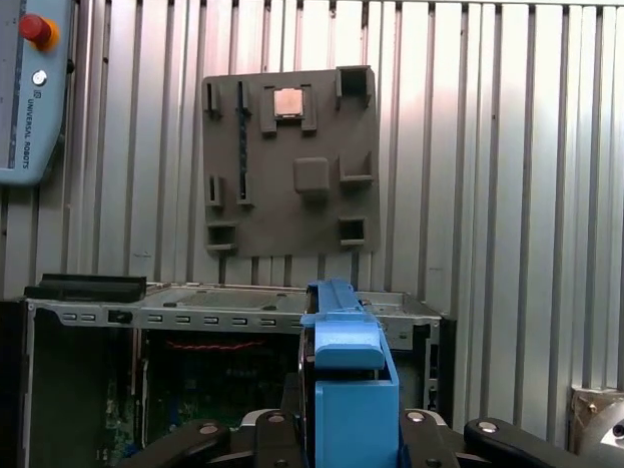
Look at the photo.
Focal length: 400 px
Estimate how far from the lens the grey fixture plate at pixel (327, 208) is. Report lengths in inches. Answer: Approximately 18.6 in.
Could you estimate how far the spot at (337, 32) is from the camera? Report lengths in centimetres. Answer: That's 48.6 cm.
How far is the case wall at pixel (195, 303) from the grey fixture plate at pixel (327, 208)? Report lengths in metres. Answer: Just about 0.200 m.
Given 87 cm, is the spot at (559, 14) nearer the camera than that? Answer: Yes
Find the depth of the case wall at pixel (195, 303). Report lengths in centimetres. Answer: Its depth is about 33.7 cm.
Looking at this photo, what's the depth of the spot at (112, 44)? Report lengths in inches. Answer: It's roughly 19.5 in from the lens.
